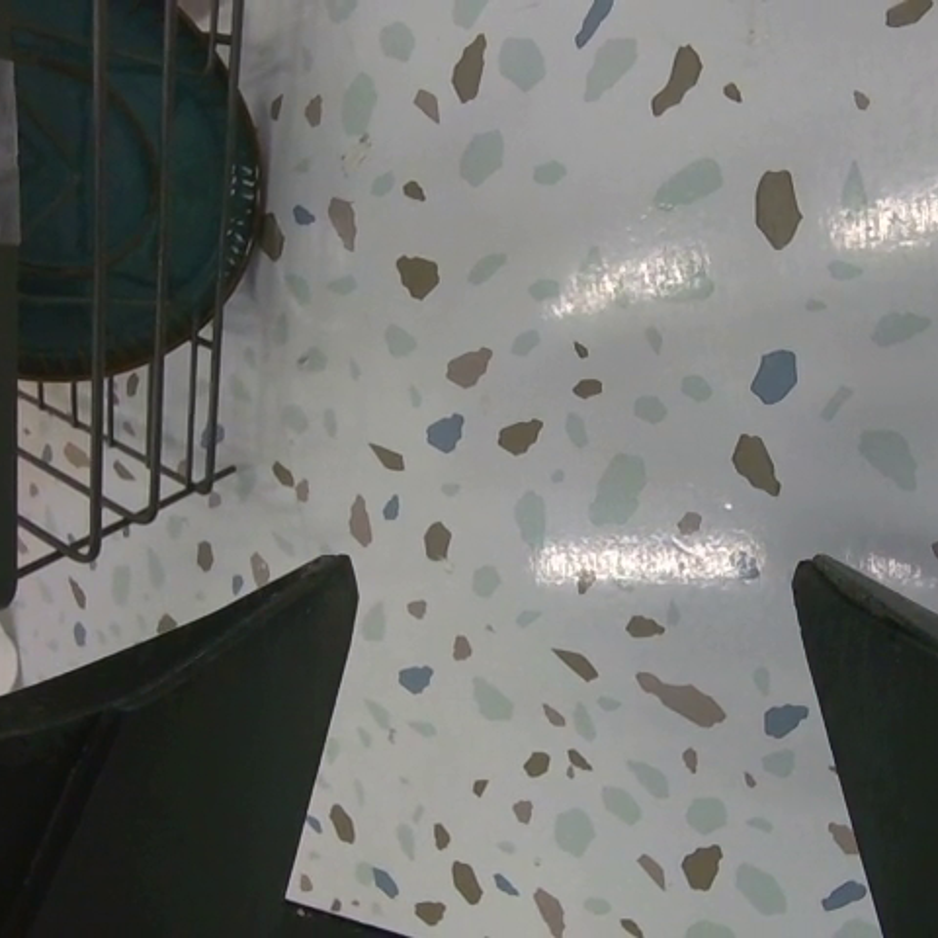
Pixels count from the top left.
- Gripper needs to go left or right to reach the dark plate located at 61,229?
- left
